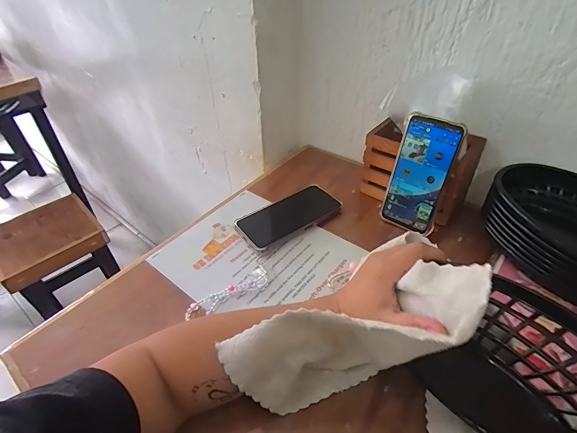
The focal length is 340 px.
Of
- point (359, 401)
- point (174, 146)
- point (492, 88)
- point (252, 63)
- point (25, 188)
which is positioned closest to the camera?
point (359, 401)

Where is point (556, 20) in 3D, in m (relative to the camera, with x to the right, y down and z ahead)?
(0.296, -0.217, 0.375)

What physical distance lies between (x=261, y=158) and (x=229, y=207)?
141 millimetres

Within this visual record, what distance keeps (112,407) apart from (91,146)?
1284mm

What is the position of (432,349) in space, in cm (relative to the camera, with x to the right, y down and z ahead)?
(10.8, 10.0, 25.5)

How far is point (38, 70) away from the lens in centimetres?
125.9

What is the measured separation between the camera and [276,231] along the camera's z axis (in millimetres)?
505

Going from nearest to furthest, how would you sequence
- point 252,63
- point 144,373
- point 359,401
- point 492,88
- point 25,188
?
1. point 144,373
2. point 359,401
3. point 492,88
4. point 252,63
5. point 25,188

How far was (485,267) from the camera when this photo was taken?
0.230 meters

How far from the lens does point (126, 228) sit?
153.0 cm

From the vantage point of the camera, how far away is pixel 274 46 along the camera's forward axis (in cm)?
53.4

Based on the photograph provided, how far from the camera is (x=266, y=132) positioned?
625 mm

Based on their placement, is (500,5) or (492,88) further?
(492,88)

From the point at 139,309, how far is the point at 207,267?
99mm

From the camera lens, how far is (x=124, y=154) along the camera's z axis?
1208 millimetres

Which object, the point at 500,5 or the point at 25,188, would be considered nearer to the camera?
the point at 500,5

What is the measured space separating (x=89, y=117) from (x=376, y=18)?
42.44 inches

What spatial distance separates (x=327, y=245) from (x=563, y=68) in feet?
1.161

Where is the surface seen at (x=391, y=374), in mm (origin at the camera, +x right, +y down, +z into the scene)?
(108, 165, 356)

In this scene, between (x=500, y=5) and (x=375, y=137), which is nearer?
(x=500, y=5)

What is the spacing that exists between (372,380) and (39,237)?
105.5 cm

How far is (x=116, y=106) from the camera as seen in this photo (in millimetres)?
1024

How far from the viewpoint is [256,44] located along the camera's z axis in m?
0.518
